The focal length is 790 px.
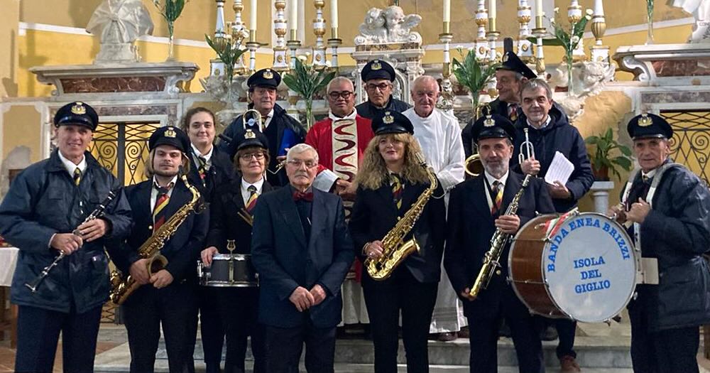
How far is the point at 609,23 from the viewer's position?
34.8ft

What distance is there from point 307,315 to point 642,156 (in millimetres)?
1988

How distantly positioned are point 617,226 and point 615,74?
19.9 feet

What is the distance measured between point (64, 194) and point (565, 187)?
2.85 m

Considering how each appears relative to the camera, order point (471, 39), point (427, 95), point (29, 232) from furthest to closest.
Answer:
1. point (471, 39)
2. point (427, 95)
3. point (29, 232)

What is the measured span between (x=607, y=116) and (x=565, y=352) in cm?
322

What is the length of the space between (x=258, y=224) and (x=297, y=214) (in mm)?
224

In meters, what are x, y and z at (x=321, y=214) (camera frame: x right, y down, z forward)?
(-0.19, 0.16, 4.39)

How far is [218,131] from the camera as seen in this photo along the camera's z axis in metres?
7.89

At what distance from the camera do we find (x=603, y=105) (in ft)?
24.6

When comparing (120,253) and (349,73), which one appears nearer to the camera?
(120,253)

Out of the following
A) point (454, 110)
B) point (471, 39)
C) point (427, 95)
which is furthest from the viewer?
point (471, 39)

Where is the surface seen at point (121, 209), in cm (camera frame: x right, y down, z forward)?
(-130, 13, 440)

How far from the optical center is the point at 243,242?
4.71 m

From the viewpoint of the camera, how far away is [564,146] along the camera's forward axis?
16.1 feet

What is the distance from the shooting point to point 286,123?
553cm

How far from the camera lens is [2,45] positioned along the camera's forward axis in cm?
924

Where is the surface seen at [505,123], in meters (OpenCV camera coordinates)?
(0.83, -0.35, 4.37)

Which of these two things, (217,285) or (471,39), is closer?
(217,285)

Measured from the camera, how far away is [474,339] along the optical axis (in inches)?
168

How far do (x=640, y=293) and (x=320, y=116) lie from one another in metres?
4.26

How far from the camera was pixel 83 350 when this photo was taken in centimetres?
425

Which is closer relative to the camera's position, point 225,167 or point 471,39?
point 225,167
